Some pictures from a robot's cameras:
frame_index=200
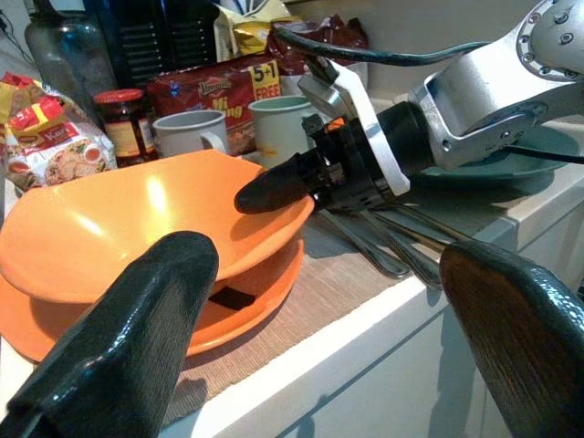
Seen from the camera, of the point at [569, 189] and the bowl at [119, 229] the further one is the point at [569, 189].
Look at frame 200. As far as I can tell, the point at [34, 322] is 0.21 metres from the camera.
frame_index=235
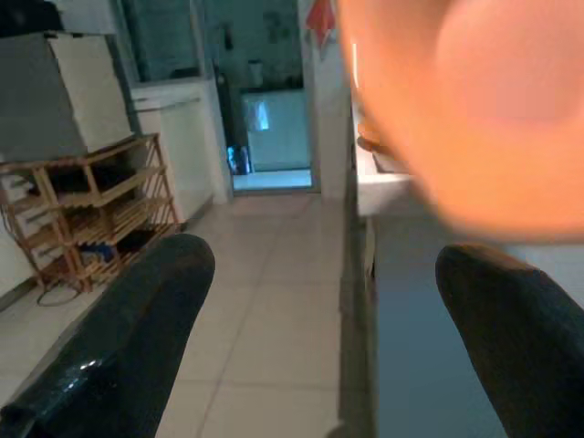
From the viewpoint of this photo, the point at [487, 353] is 0.08 metres away.
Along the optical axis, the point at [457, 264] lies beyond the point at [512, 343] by 0.02 metres.
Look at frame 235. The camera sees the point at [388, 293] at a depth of 0.44 metres.
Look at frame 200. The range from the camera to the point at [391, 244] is 0.28 metres.
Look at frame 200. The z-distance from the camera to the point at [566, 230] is 0.41 metres.
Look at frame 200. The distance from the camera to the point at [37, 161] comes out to 0.38 metres.
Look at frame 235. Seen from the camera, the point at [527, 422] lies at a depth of 0.07 metres.
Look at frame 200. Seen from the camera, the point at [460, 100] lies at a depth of 0.21 metres.
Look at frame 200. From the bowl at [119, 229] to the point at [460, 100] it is 0.25 metres.
